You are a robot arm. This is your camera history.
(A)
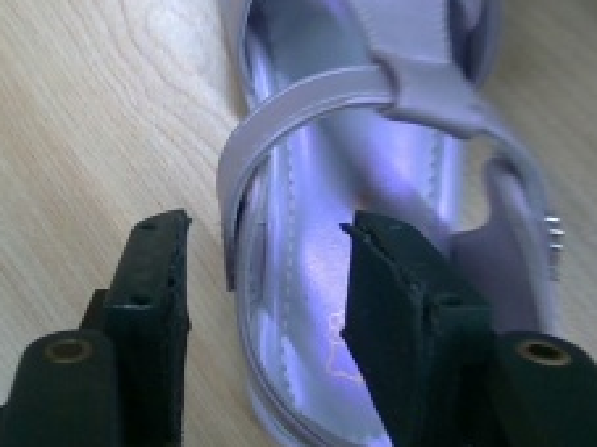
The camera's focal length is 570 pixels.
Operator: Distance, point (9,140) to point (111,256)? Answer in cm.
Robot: roughly 4.5 cm
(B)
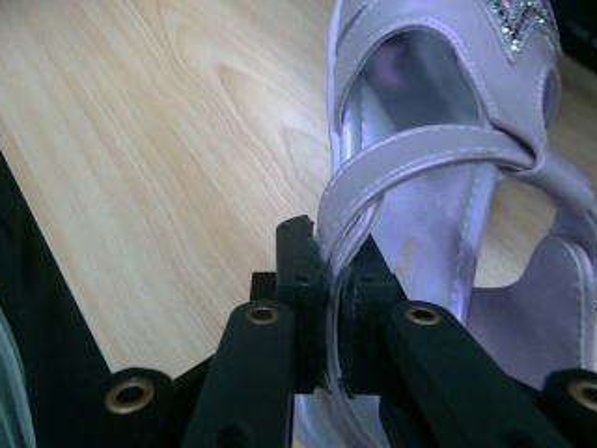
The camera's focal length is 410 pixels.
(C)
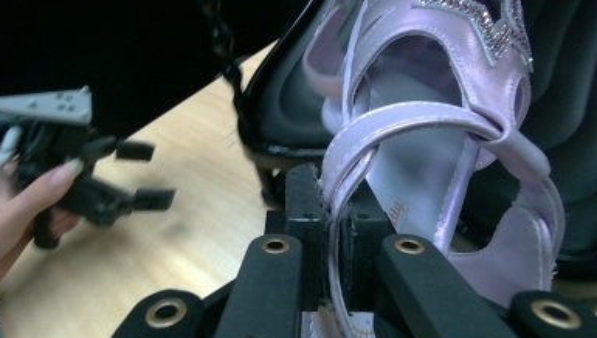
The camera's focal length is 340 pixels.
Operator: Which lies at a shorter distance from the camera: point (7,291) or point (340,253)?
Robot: point (340,253)
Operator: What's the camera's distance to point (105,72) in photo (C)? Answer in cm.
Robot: roughly 90.3 cm
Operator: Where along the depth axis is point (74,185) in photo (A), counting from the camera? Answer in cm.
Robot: roughly 15.7 cm
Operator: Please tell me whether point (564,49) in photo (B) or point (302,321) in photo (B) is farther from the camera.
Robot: point (564,49) in photo (B)
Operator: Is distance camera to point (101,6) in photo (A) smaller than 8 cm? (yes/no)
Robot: no
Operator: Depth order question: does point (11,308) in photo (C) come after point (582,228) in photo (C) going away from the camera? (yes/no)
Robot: yes
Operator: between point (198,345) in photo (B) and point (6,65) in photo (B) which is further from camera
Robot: point (6,65) in photo (B)
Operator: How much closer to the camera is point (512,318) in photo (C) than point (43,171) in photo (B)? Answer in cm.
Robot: 15.9 cm
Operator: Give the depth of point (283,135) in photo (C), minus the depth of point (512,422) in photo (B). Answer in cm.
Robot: 21.6 cm
